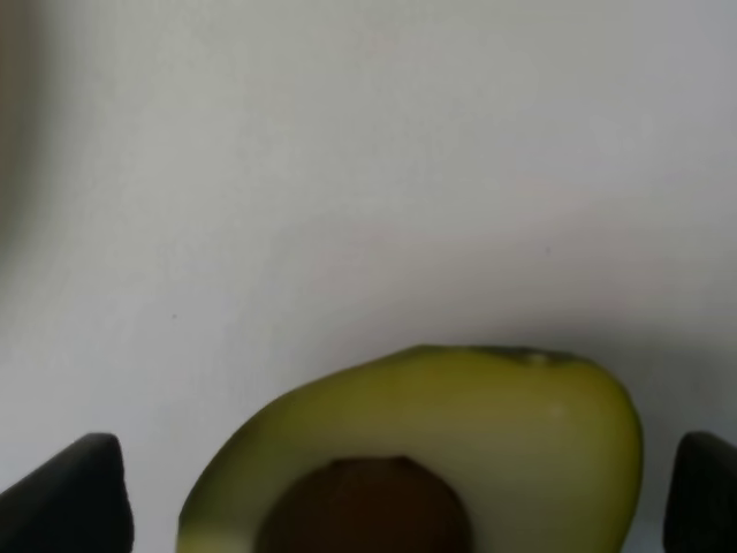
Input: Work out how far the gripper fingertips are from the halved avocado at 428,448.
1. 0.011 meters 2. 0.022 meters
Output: 1
